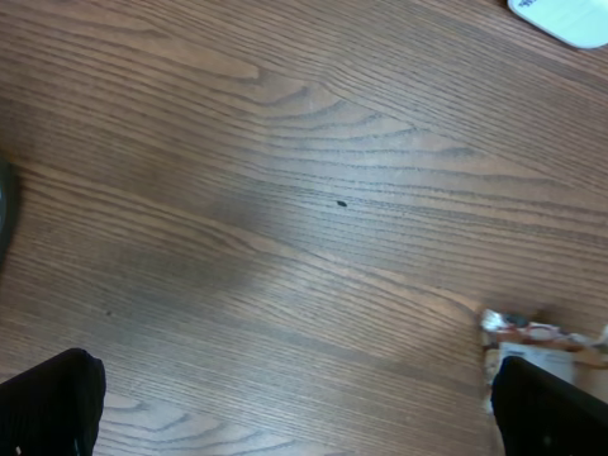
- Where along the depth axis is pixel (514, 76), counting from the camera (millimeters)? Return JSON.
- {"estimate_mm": 342}
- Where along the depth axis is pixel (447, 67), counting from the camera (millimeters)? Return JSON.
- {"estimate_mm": 334}
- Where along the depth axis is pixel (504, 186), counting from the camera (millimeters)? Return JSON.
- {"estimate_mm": 352}
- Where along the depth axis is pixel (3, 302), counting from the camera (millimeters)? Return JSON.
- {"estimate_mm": 313}
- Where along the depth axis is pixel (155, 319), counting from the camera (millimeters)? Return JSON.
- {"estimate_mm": 329}
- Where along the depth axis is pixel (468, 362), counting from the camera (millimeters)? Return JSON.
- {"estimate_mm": 368}
